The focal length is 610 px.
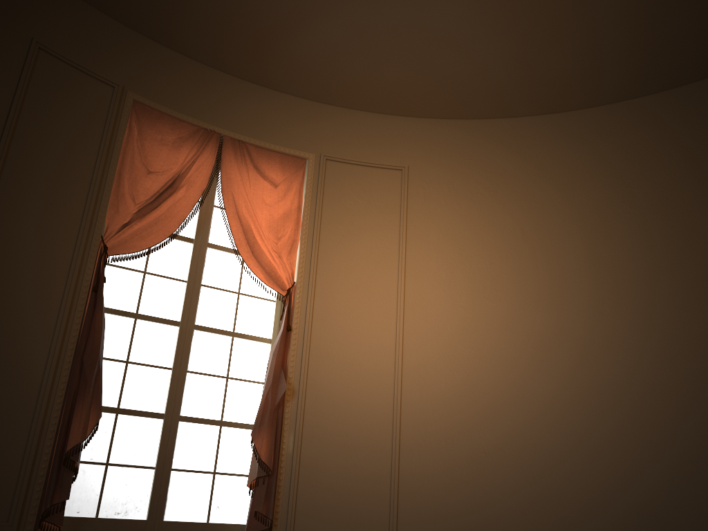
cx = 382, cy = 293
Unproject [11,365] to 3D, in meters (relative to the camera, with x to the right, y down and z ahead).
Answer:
(-2.00, 0.39, 3.30)

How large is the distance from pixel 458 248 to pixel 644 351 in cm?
149

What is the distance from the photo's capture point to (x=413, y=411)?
13.8ft

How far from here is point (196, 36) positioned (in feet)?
14.3

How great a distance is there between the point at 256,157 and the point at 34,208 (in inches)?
62.2

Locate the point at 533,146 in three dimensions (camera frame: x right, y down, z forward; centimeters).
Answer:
(121, -118, 491)

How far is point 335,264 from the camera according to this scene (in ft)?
14.8

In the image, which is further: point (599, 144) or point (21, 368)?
point (599, 144)

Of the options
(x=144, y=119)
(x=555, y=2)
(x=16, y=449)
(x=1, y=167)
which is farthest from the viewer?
(x=144, y=119)

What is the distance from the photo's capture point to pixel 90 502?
11.7 ft

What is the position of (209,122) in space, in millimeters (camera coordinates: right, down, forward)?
(-1267, -1252, 4487)

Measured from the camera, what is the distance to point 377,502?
3985 millimetres

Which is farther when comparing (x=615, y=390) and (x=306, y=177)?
(x=306, y=177)

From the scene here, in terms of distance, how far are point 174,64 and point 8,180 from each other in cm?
153

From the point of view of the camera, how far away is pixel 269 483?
3837mm

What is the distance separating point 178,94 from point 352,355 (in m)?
2.26

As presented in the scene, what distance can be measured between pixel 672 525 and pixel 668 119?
9.38ft

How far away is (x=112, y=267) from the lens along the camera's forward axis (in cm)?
403

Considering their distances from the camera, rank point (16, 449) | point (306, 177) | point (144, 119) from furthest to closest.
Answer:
point (306, 177), point (144, 119), point (16, 449)

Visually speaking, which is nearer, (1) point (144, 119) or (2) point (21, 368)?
(2) point (21, 368)

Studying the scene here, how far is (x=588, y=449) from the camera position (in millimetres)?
3991

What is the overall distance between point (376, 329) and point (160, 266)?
61.3 inches

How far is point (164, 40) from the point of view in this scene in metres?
4.39
